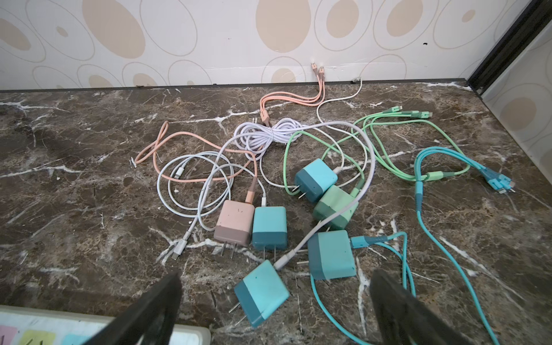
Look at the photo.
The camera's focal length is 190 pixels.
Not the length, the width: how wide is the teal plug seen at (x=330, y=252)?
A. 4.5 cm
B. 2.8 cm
A. 4.5 cm

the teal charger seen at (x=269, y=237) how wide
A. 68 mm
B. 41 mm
B. 41 mm

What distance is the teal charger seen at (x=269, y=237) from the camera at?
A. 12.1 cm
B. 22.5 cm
B. 22.5 cm

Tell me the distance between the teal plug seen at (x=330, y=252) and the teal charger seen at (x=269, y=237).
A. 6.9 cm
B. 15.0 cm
A. 6.9 cm

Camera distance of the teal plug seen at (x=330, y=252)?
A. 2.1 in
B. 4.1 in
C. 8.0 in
C. 8.0 in

